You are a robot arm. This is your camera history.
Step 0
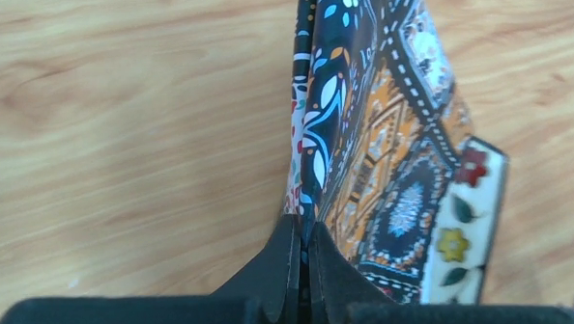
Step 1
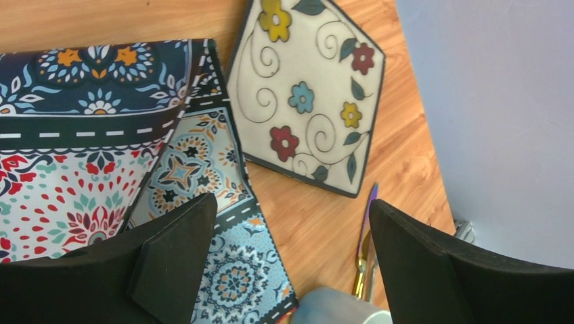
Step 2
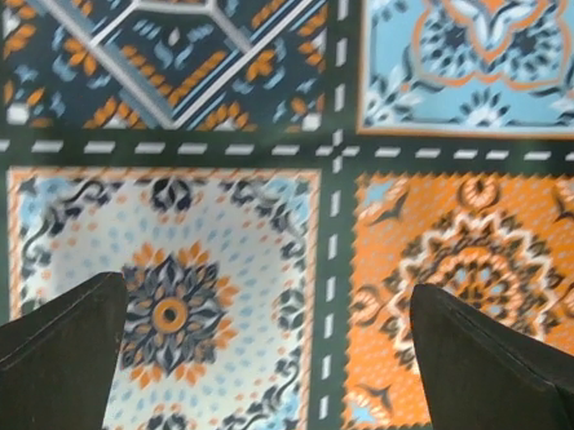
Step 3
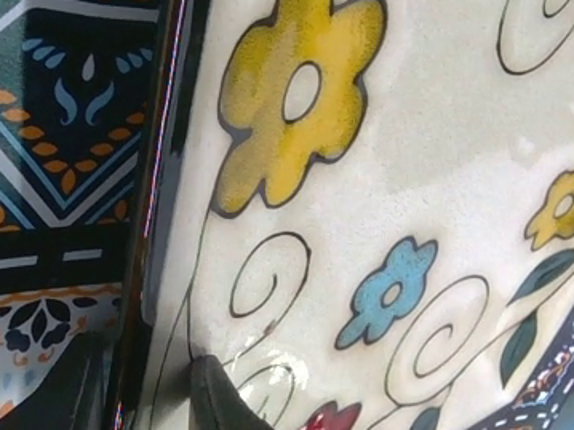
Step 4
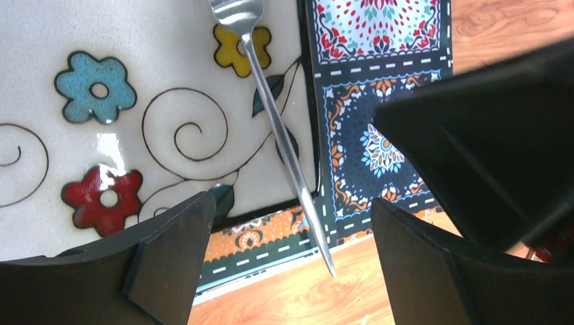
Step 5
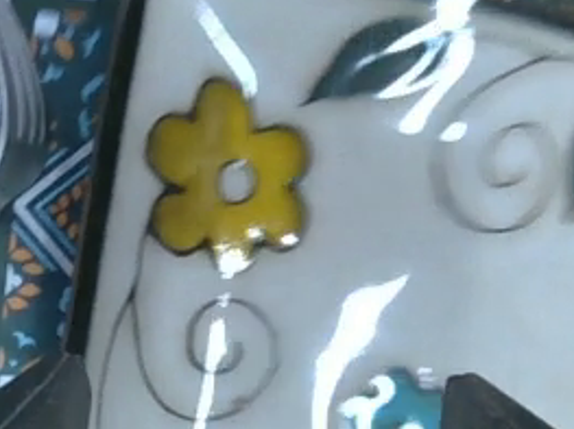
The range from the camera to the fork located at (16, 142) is 24.7 cm.
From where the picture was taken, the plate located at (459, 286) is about 26.9 cm away.
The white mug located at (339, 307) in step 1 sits 29.4 cm from the camera.
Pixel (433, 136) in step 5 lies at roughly 26.4 cm from the camera.
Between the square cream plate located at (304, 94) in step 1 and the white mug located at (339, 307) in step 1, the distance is 22.7 cm.
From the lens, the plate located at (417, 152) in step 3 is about 16.9 cm away.
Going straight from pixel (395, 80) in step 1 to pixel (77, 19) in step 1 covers 39.9 cm.
